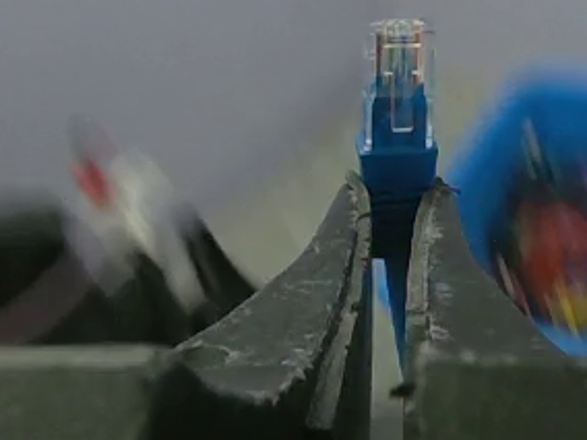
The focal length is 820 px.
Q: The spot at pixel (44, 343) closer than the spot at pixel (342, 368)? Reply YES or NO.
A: NO.
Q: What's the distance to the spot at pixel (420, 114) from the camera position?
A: 14.0 cm.
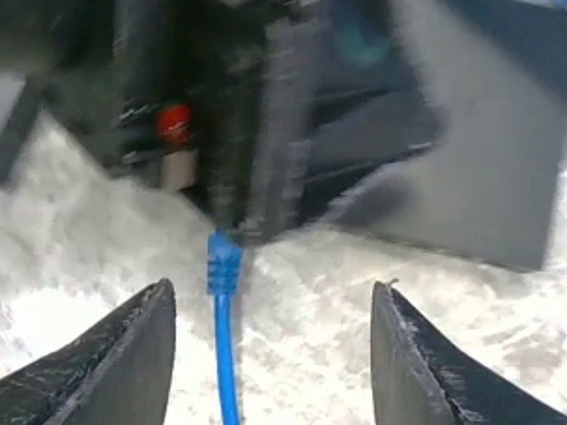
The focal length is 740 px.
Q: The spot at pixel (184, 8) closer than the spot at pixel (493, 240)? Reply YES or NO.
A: YES.
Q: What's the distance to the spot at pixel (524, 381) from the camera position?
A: 28.3 cm.
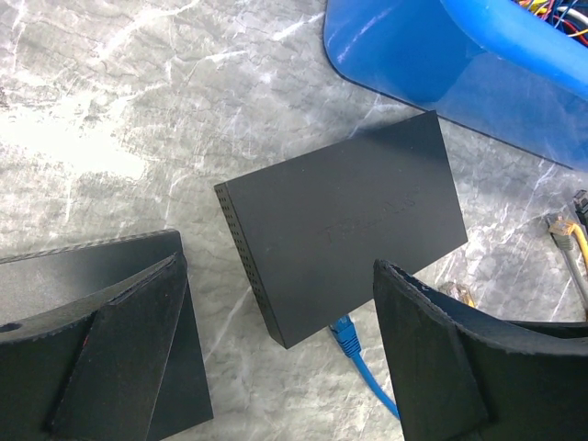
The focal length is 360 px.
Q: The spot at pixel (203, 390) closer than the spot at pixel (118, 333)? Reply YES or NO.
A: NO.
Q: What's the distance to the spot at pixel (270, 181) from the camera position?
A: 19.4 cm.
